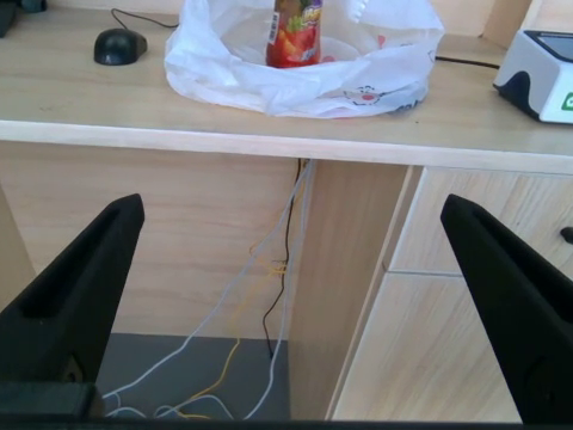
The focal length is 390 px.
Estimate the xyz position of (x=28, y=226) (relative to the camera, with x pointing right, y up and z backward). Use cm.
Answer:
(-65.5, -2.9, -94.8)

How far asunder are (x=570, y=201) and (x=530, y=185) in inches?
1.96

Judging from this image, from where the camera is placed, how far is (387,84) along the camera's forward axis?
38.5 centimetres

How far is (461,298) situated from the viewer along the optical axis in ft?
1.565

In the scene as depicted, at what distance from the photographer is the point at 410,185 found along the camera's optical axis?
15.18 inches

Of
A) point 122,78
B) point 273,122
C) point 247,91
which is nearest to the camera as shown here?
point 247,91

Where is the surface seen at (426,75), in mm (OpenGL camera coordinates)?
(150, 150, -434)

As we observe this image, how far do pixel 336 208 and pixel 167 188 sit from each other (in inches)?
16.84

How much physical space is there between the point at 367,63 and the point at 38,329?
349mm

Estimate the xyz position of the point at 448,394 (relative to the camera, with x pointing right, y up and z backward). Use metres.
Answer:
(0.240, -0.268, -0.589)

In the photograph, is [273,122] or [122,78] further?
[122,78]

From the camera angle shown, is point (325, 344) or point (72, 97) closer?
point (72, 97)

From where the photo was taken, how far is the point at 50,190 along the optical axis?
886 millimetres

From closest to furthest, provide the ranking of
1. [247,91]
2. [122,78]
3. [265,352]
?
1. [247,91]
2. [122,78]
3. [265,352]

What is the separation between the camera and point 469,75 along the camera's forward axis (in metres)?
0.524

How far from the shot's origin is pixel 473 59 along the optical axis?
0.575 m

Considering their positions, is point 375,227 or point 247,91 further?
point 375,227

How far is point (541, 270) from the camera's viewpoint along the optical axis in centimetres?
10.0

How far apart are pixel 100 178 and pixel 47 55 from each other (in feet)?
1.417

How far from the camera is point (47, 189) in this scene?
883 millimetres

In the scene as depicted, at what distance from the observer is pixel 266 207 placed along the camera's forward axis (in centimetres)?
92.5

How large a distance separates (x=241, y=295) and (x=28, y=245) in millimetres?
586

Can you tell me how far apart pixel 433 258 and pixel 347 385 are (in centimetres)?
25.4
